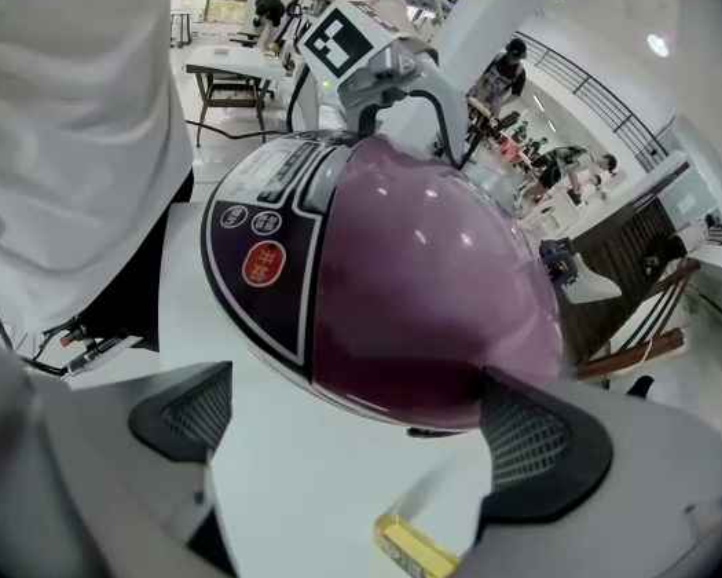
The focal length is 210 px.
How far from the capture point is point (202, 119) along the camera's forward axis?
41.76 inches

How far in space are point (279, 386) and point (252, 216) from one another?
9.17 inches

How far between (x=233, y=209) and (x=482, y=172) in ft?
12.008

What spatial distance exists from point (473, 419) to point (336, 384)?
0.301 feet

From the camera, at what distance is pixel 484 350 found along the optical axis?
9.7cm

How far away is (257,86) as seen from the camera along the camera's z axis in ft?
3.635

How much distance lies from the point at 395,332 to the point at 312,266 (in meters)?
0.047

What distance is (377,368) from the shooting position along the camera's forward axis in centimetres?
8.6

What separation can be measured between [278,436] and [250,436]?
0.035 metres

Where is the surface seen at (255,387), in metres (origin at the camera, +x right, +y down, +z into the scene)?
(-0.134, 0.130, 0.239)

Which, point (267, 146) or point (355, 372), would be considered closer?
point (355, 372)

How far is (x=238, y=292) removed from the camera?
0.276 ft

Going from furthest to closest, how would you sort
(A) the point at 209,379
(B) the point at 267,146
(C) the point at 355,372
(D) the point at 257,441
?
(D) the point at 257,441 > (B) the point at 267,146 > (C) the point at 355,372 > (A) the point at 209,379

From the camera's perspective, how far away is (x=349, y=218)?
10.0 centimetres

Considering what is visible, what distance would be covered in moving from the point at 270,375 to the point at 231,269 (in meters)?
0.214

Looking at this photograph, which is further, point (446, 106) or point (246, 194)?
point (446, 106)

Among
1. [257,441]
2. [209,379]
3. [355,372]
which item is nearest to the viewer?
[209,379]

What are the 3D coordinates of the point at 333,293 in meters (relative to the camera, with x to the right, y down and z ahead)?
(-0.012, 0.002, 0.090)

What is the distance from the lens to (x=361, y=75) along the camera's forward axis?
145 millimetres

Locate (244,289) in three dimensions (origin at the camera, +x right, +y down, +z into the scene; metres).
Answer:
(-0.052, 0.001, 0.085)

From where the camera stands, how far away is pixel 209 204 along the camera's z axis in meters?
0.100

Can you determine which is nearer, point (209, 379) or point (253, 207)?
point (209, 379)

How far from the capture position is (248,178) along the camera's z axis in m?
0.111
